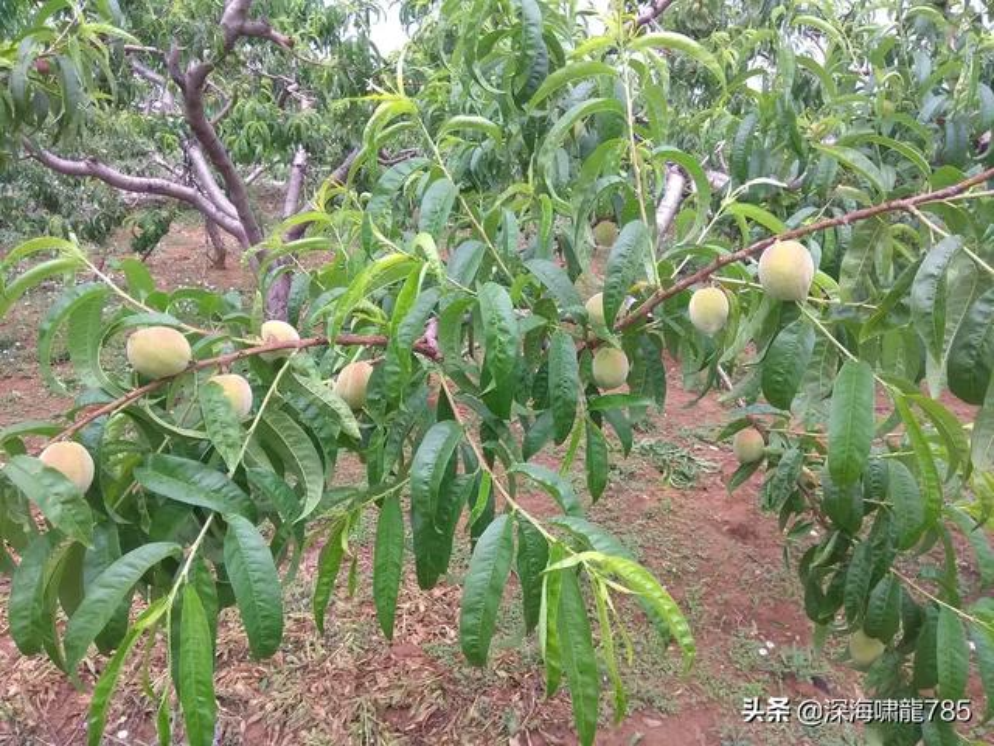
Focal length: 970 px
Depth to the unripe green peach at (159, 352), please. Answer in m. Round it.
0.66 metres

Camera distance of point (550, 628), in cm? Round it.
58 centimetres

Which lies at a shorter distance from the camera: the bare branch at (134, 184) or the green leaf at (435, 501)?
the green leaf

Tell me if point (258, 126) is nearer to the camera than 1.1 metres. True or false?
false

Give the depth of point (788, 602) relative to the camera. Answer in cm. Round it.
191 centimetres

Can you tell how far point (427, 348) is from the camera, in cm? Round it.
78 centimetres

